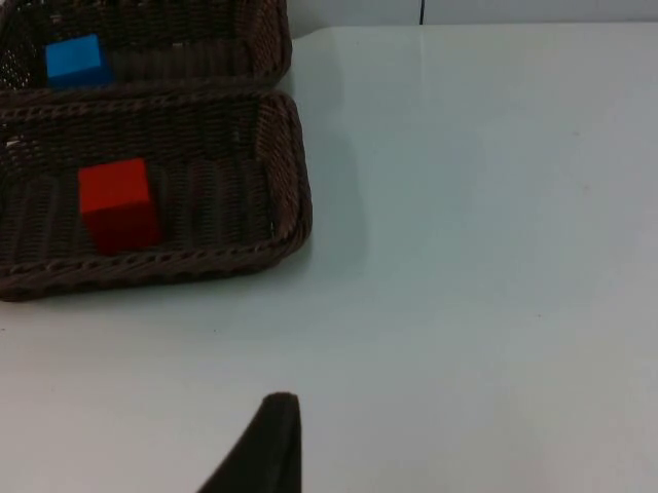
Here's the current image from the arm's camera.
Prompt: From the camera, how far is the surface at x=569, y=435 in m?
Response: Approx. 0.408 metres

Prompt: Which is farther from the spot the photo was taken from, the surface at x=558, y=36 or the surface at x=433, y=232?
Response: The surface at x=558, y=36

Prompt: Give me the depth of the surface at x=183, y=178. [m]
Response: Approx. 0.558 metres

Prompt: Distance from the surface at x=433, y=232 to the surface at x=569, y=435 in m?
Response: Approx. 0.193 metres

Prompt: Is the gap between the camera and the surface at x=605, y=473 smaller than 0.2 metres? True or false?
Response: False

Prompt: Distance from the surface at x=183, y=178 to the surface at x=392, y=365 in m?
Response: Approx. 0.255 metres

